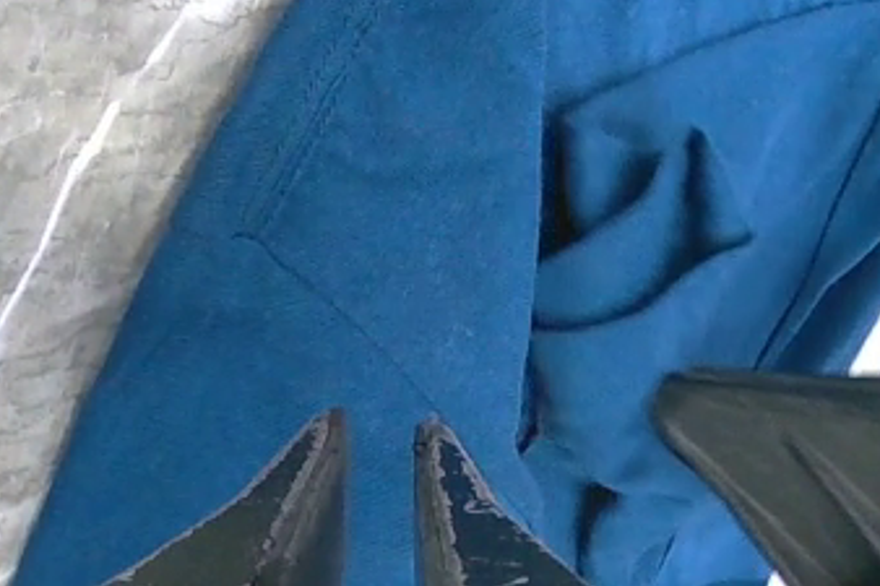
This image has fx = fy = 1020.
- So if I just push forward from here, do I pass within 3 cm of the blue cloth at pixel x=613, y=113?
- Nope
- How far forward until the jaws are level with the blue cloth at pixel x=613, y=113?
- Approximately 11.5 cm.
